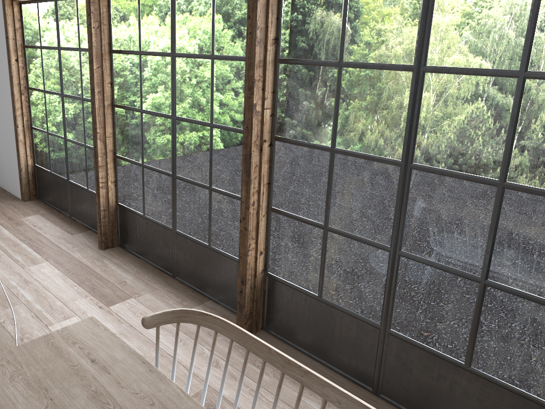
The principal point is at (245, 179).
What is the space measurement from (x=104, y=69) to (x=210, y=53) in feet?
4.05

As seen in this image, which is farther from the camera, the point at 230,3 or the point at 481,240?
the point at 230,3

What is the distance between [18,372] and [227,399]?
4.14 feet

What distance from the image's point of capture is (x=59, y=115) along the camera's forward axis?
4.67 m

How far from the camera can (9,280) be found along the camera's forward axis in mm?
3589

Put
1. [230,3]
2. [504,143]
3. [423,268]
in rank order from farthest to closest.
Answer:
[230,3], [423,268], [504,143]

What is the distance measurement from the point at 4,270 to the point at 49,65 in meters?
2.05

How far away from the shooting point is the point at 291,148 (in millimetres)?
2638

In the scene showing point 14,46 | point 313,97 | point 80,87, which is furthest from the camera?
point 14,46

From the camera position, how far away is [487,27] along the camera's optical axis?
184 centimetres

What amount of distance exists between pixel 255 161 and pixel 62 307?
1.74 meters

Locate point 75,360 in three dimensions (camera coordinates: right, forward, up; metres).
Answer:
(-0.56, 1.56, -0.60)

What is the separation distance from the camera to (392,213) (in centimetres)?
226

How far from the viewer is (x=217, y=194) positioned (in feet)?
10.4

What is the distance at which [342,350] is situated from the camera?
2.62 m

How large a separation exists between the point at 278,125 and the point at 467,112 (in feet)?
3.39

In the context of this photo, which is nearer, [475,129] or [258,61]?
[475,129]

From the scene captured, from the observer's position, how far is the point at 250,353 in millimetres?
2824

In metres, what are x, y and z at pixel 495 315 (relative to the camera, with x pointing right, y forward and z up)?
(1.06, 2.00, -0.58)

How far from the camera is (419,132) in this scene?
2102mm

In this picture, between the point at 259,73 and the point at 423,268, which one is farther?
the point at 259,73

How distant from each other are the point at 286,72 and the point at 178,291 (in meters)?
1.85

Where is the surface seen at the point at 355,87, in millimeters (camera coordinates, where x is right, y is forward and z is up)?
(536, 2289, 448)
